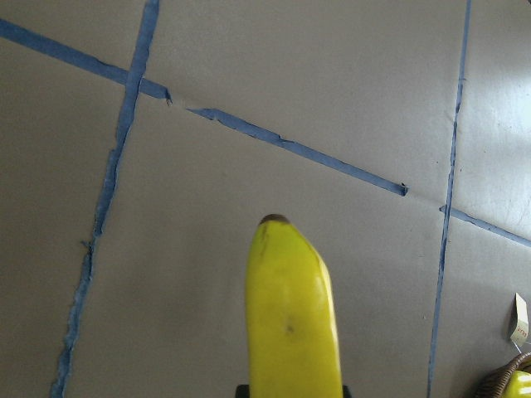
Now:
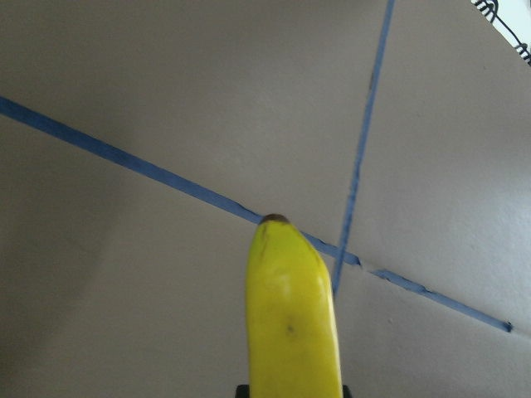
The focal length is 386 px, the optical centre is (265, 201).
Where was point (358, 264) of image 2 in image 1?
[167, 97]
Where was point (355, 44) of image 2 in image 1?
out of view
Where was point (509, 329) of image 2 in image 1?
[403, 192]
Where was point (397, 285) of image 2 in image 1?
[236, 131]
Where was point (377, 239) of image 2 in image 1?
[200, 67]
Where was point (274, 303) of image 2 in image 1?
moved
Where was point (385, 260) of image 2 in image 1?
[214, 97]
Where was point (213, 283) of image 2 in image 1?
out of view
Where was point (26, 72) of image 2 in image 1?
out of view
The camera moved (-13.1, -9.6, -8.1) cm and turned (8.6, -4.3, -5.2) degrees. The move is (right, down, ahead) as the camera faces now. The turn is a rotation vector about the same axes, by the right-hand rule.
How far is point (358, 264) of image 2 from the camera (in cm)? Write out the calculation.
In image 1: (167, 97)
Lens distortion: small
Corrected for the turn = (167, 97) rotated by (-8.6, 4.3, 5.2) degrees = (207, 151)
Shift in x = 207 - 358 = -151 px
Pixels from centre = 207 - 265 = -58 px
Depth = (focal length * move right - pixels from centre * move ahead) / shift = (386 * (-13.1) - (-58) * (-8.1)) / (-151) = (-5056.6 - 469.8) / (-151) = -5526.4 / (-151) = 36.6 cm
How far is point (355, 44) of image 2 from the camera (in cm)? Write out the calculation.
In image 1: out of view, so can't triangulate
Depth: about 39.3 cm
